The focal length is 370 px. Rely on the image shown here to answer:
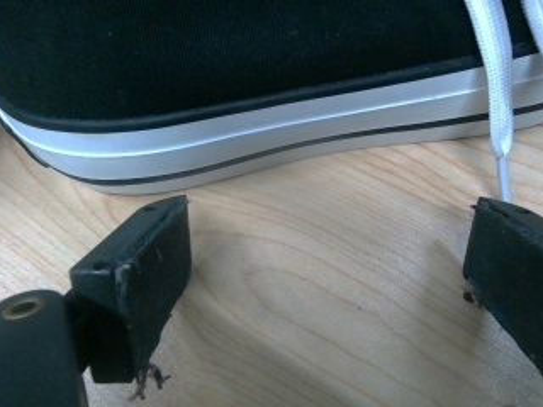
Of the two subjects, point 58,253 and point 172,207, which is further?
point 58,253

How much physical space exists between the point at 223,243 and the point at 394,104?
77mm

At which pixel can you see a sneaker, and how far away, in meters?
(272, 68), 0.107 meters

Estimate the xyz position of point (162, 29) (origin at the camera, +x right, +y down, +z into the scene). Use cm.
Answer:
(-2.8, -4.5, 9.6)

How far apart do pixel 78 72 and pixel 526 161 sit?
154 mm

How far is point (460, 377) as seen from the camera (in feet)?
0.371

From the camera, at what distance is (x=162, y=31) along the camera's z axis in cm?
9.6

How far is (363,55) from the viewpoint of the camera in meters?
0.107

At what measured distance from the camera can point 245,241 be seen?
13.7 centimetres

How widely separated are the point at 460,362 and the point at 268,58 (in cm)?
11.1

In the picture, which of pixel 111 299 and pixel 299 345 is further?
pixel 299 345

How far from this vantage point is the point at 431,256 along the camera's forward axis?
0.129 meters

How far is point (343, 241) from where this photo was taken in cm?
13.4

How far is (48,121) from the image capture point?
11.6 centimetres

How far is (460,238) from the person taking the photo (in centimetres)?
13.0

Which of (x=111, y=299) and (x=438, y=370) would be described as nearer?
(x=111, y=299)

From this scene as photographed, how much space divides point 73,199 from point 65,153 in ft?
0.118

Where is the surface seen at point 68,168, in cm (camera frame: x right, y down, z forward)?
(-7.0, -1.2, 13.1)
